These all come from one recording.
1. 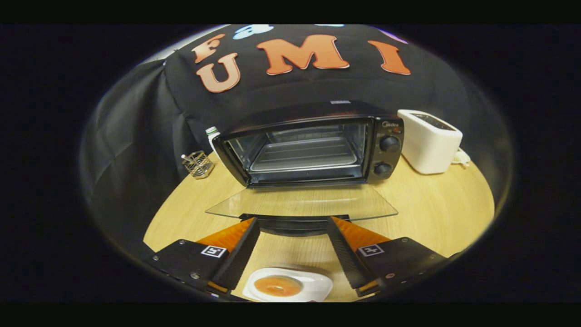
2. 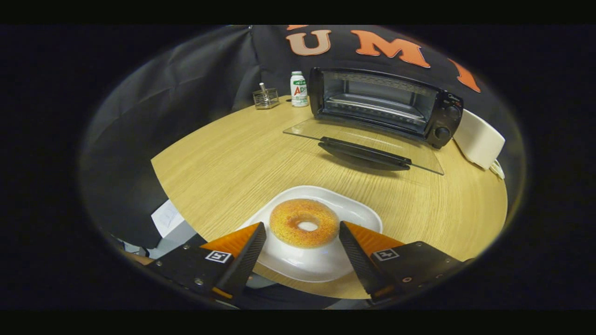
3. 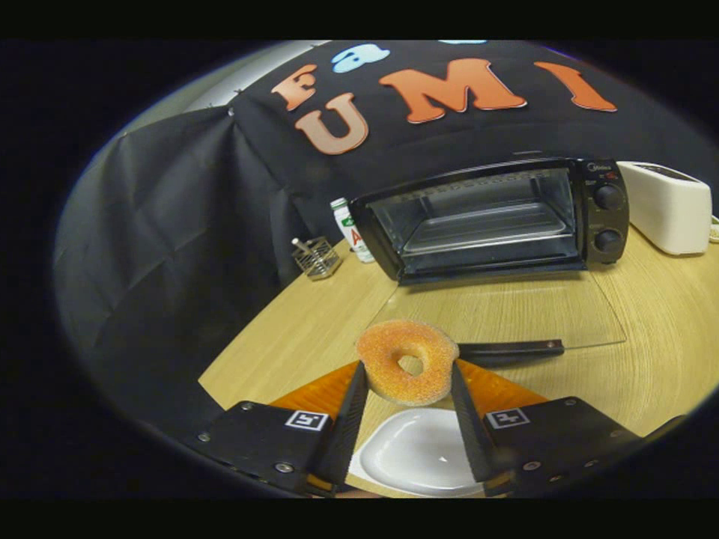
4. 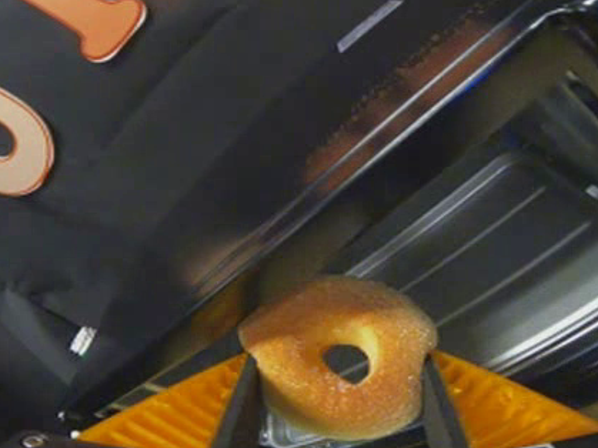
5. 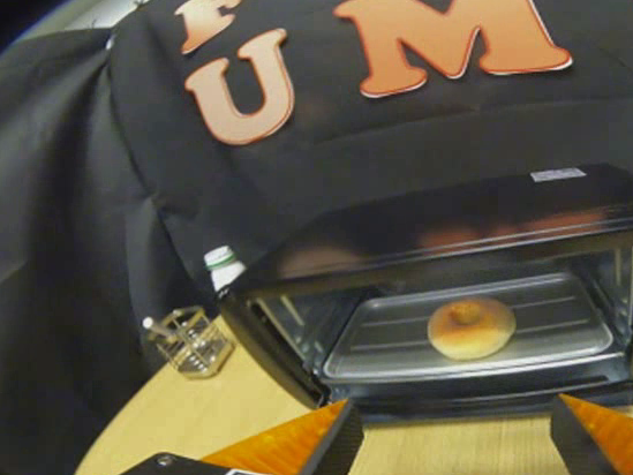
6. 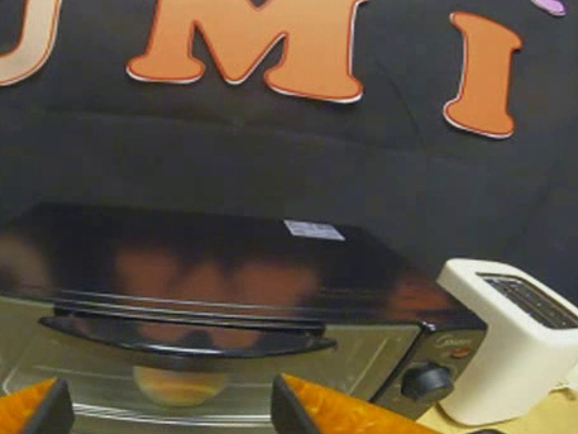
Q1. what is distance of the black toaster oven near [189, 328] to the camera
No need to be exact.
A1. 20 cm

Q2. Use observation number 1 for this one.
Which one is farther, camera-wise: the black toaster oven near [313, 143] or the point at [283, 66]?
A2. the point at [283, 66]

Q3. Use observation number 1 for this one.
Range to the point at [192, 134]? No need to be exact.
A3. 74 cm

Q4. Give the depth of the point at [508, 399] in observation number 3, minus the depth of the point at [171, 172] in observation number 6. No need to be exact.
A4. -53 cm

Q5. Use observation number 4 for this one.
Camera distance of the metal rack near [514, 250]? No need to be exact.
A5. 23 cm

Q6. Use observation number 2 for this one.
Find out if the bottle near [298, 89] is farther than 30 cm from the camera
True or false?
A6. true

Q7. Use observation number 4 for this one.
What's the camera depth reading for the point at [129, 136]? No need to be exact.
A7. 59 cm

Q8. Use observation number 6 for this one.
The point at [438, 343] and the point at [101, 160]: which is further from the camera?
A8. the point at [101, 160]

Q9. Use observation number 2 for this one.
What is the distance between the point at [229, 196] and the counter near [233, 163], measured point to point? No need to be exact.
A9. 9 cm

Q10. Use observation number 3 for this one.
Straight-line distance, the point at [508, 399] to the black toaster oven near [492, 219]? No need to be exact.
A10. 36 cm

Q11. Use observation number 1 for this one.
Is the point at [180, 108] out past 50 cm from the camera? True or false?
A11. true

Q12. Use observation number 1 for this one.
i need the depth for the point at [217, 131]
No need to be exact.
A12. 42 cm

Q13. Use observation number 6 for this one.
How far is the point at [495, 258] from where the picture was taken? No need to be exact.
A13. 74 cm

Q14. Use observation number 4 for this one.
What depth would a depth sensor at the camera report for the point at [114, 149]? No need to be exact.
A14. 61 cm

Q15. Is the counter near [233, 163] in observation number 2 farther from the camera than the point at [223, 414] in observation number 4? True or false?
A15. true

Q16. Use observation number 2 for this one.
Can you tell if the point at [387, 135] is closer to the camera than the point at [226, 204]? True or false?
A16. false

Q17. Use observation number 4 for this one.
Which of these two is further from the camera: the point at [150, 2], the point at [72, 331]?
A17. the point at [72, 331]

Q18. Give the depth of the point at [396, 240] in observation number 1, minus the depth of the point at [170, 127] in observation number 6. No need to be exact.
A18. -50 cm

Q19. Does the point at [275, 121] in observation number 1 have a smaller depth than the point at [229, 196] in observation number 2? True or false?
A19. false

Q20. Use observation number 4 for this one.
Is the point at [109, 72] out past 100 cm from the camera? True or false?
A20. false

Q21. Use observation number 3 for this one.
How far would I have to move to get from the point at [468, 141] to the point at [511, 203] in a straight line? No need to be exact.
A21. 30 cm

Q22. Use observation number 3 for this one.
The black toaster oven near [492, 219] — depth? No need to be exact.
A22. 35 cm

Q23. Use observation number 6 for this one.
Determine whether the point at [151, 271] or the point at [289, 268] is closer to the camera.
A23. the point at [151, 271]

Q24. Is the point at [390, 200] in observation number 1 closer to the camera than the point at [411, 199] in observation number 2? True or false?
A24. false

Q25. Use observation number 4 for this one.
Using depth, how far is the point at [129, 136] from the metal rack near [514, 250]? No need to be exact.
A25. 52 cm

